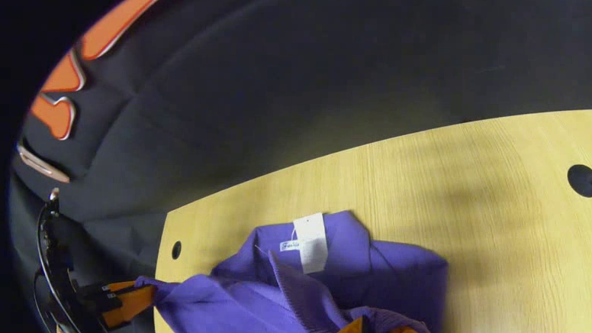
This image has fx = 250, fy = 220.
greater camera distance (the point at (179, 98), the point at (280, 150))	the point at (280, 150)
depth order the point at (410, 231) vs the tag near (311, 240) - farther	the tag near (311, 240)
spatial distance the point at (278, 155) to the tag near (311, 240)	17.0cm
